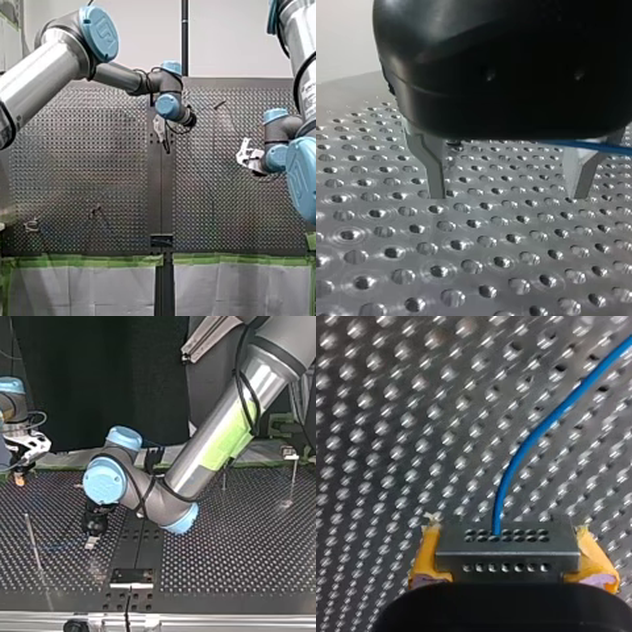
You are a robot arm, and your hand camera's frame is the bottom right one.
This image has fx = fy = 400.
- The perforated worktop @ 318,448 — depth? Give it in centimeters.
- The camera is 28.7 centimeters from the perforated worktop @ 318,448.
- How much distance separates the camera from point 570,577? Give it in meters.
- Around 0.109 meters.
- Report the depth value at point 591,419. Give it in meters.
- Around 0.237 meters.
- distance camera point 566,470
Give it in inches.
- 10.3 inches from the camera.
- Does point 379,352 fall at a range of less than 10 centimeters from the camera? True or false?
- False.
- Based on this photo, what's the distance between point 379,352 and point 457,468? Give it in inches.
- They're about 3.5 inches apart.
